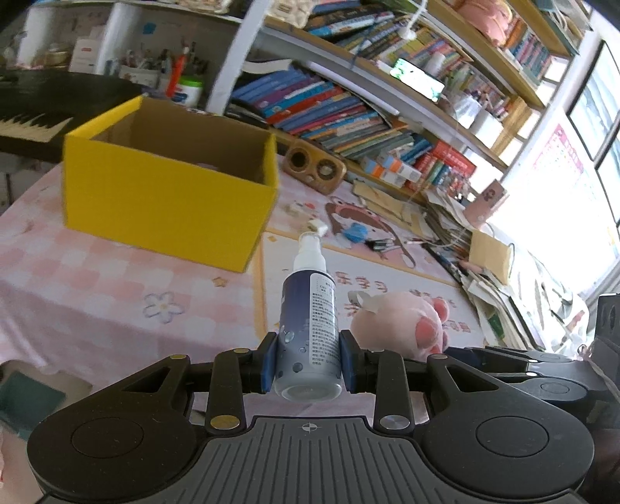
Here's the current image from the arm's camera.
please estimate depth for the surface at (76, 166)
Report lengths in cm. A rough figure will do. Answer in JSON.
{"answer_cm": 21}
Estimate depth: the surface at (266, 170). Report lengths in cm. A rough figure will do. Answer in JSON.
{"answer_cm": 35}
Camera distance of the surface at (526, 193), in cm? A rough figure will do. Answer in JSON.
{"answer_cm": 122}
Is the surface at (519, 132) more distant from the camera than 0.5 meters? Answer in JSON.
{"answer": true}
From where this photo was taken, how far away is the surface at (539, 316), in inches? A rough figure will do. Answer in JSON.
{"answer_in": 47}
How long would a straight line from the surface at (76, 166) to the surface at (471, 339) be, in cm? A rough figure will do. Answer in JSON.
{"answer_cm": 65}
